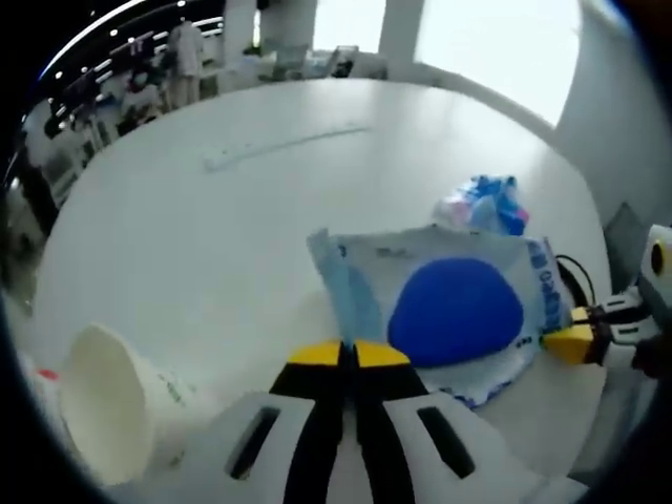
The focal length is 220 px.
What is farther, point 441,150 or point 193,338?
point 441,150

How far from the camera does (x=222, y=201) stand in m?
0.209

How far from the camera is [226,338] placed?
12.5cm

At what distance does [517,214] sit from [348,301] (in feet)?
0.858

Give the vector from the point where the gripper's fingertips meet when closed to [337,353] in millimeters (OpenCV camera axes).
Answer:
(-1, -3, -33)

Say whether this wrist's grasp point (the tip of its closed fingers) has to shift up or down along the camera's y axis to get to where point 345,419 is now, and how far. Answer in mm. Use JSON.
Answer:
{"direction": "down", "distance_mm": 49}

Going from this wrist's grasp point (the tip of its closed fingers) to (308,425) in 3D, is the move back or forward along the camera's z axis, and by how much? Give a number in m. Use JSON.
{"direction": "back", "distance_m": 0.074}

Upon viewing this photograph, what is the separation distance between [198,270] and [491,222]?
265mm

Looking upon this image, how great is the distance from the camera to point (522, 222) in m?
0.222

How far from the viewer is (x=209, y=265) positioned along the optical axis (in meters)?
0.158

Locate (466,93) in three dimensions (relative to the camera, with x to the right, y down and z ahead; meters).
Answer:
(1.258, -1.587, 1.630)

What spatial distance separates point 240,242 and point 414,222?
6.45 inches

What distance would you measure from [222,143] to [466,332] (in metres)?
0.403

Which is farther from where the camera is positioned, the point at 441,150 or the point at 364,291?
the point at 441,150

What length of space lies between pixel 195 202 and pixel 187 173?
82mm

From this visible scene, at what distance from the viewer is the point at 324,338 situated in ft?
0.440

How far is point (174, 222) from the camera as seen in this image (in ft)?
0.603

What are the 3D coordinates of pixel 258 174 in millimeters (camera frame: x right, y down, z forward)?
(-103, -87, 243)

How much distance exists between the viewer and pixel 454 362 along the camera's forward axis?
11.3 cm

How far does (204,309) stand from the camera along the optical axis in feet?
0.442

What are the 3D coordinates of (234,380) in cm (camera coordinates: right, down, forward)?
(-6.8, 8.3, 10.8)

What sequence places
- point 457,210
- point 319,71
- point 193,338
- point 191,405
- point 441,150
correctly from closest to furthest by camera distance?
point 191,405, point 193,338, point 457,210, point 441,150, point 319,71

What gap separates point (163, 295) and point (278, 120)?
0.372m

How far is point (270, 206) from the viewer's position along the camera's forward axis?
0.685ft

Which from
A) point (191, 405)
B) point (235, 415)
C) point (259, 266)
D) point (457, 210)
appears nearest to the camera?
point (235, 415)

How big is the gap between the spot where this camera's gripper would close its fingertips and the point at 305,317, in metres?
0.030

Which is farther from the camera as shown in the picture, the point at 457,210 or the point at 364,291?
the point at 457,210
